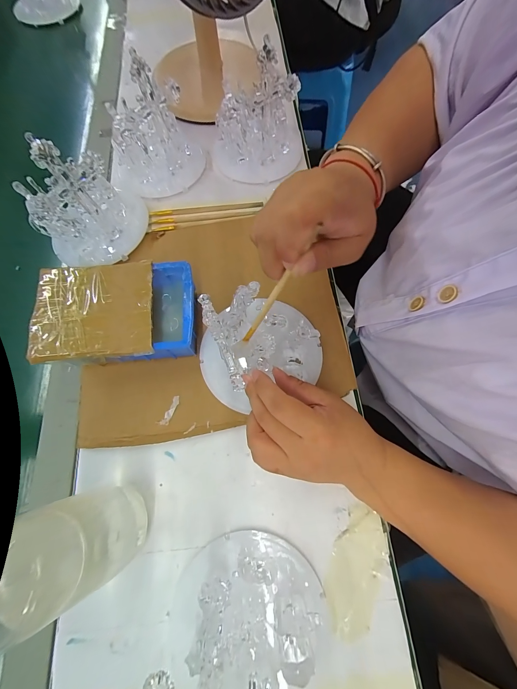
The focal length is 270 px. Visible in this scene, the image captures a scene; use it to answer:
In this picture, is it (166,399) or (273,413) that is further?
(166,399)

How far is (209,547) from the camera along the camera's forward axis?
0.241 meters

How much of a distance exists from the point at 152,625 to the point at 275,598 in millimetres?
109

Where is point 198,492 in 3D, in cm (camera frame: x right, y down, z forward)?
(-5.9, 14.5, 26.0)

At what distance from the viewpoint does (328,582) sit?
231 millimetres

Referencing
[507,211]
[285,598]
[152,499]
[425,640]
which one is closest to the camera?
[507,211]

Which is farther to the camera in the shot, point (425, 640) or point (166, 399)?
point (425, 640)

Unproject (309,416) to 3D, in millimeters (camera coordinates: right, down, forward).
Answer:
(37, 53, 196)

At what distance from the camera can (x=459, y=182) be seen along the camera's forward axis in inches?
7.55

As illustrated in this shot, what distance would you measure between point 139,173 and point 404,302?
1.269ft

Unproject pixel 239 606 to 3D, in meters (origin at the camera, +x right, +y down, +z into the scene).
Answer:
(-0.016, 0.214, 0.216)

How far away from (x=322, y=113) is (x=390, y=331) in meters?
1.639

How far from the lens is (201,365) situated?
29.2cm

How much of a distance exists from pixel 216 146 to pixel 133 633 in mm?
575

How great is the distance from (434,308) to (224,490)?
0.797 ft

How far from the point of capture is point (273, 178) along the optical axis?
0.383 metres

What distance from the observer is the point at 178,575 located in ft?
0.774

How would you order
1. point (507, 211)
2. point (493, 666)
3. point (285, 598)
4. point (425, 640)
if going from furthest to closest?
1. point (425, 640)
2. point (493, 666)
3. point (285, 598)
4. point (507, 211)

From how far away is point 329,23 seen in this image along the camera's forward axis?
0.919 m

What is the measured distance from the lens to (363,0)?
0.784 metres

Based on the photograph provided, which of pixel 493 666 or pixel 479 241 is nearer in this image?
pixel 479 241

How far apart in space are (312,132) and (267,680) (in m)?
1.876

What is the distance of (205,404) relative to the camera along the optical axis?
0.285 metres
